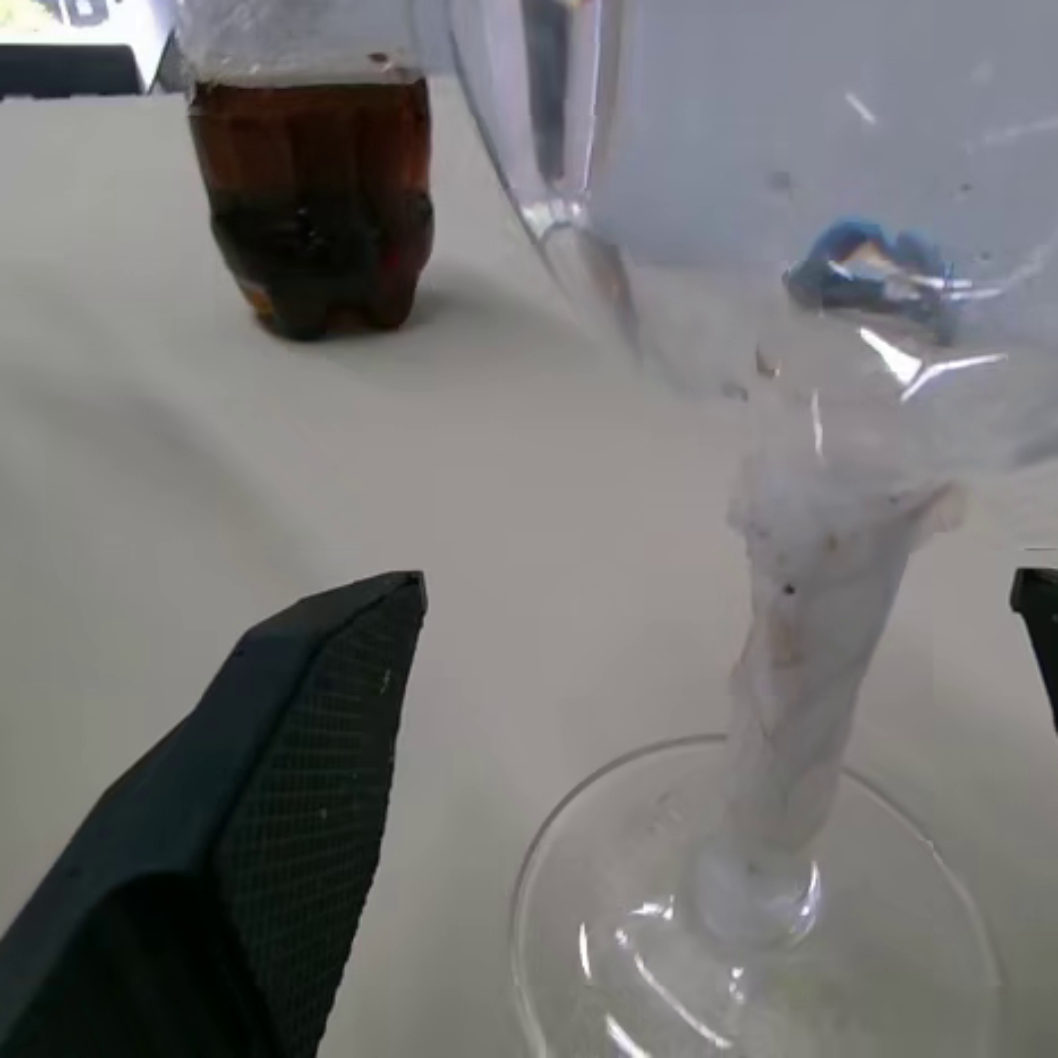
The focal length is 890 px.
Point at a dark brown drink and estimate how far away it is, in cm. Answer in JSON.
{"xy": [313, 173], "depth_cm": 25.0}
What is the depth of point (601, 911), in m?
0.123
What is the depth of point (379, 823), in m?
0.083
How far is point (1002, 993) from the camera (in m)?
0.114
